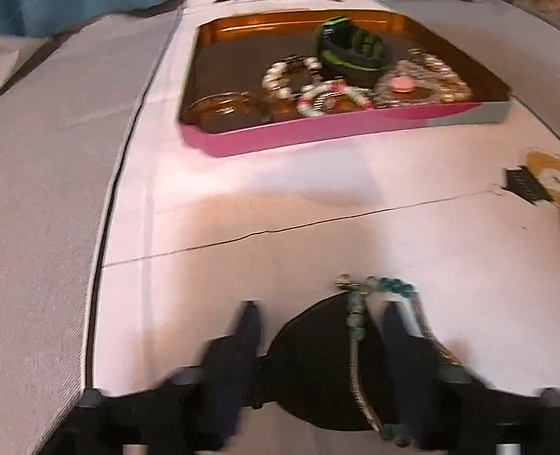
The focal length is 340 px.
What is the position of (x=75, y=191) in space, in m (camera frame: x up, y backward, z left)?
(0.023, -0.195, 0.137)

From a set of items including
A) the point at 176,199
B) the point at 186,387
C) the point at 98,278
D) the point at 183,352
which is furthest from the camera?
the point at 176,199

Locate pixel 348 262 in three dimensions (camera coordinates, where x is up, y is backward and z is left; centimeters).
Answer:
(-1.5, -14.4, -2.9)

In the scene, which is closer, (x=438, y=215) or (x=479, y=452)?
(x=479, y=452)

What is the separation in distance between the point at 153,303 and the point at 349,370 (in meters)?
0.087

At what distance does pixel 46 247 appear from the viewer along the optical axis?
167 millimetres

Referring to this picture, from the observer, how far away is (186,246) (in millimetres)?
158

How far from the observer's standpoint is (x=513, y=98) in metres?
0.231

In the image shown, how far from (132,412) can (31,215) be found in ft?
0.612

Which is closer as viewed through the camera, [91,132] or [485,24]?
[91,132]

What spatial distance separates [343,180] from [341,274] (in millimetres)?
58

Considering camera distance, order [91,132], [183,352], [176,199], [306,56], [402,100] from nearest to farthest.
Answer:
[183,352] → [176,199] → [402,100] → [91,132] → [306,56]

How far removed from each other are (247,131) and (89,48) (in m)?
0.430

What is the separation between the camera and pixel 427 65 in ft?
0.867

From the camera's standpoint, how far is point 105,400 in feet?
0.231

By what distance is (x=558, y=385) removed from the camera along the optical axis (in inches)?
3.62

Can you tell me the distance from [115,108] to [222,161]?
5.85 inches

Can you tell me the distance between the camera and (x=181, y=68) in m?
0.302

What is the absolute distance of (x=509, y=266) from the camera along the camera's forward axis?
132mm

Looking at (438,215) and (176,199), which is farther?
(176,199)

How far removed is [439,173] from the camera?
175 mm

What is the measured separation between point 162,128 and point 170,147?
0.097ft

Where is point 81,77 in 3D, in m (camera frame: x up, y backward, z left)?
(0.181, -0.338, 0.251)
